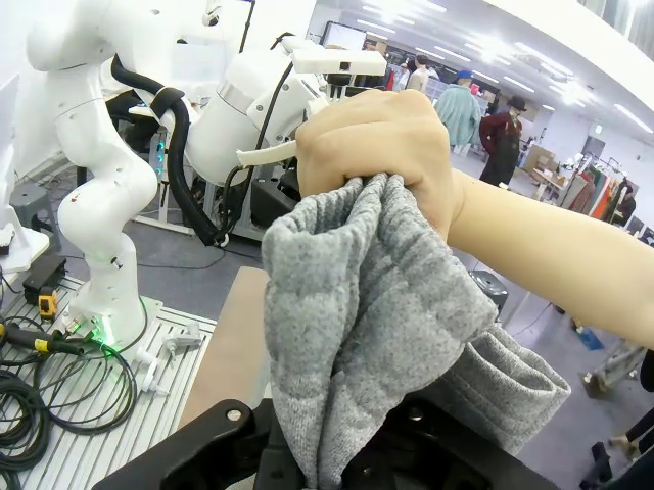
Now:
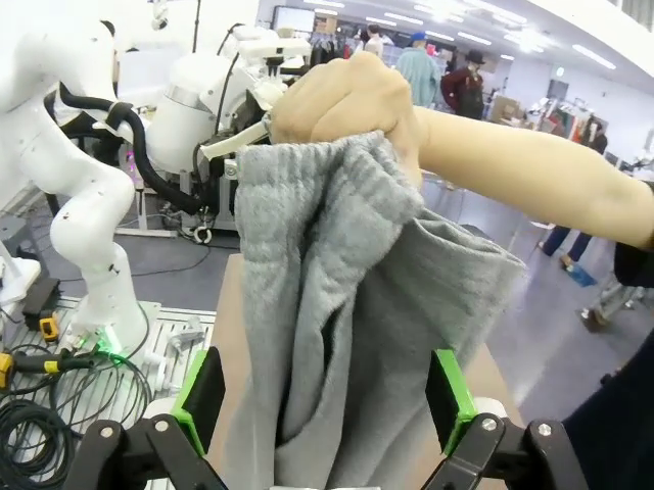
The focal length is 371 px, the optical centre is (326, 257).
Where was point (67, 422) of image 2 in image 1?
[47, 403]
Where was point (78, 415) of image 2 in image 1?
[58, 399]
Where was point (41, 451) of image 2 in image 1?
[15, 426]
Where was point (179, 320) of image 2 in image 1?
[178, 322]
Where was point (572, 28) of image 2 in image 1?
[617, 86]
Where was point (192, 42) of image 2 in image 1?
[240, 44]
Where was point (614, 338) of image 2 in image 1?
[613, 406]
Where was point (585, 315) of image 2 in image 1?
[587, 380]
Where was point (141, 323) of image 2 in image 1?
[139, 319]
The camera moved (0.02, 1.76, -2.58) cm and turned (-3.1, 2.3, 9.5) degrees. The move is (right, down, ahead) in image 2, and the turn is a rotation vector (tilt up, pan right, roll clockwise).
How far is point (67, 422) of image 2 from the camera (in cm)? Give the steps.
Same point in image 1: (47, 403)
Lens distortion: too large to triangulate
Estimated depth ~ 57.9 cm
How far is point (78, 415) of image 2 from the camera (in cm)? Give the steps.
Same point in image 1: (58, 399)
Lens distortion: too large to triangulate
Estimated depth ~ 60.0 cm
